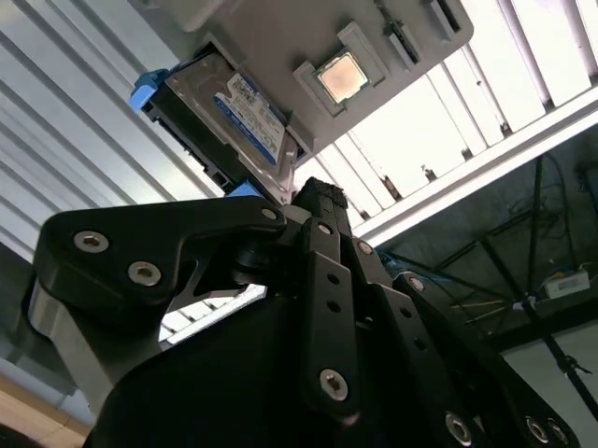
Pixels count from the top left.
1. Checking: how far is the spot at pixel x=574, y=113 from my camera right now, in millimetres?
340 mm
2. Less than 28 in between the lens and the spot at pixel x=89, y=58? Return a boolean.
true
